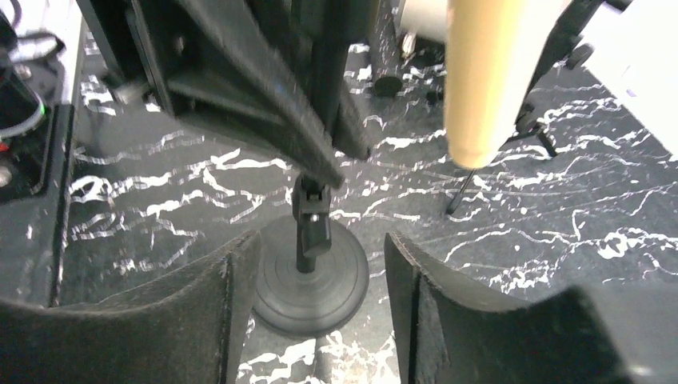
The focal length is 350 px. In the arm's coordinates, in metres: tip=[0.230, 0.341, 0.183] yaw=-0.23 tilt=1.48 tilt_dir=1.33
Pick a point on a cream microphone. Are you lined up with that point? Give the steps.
Cream microphone: at (497, 28)
Spot straight below the gripper: (309, 331)
Error right in the image ~ 0.049 m
Error up in the image ~ 0.031 m
Image right, in the arm's axes = (cos(yaw), sin(yaw)) = (cos(-0.23), sin(-0.23)) = (0.974, -0.228)
Image up, in the arm's axes = (-sin(yaw), cos(yaw)) = (0.228, 0.974)
Move = error right * image right + error up * image up = 0.049 * (0.974, -0.228) + 0.031 * (0.228, 0.974) = (0.055, 0.019) m
Goal = tip + move = (0.230, 0.341) + (0.055, 0.019) = (0.285, 0.360) m
Length of the move = sqrt(0.055**2 + 0.019**2) = 0.058 m
Lined up (within 0.02 m)? 0.058 >= 0.02, so no
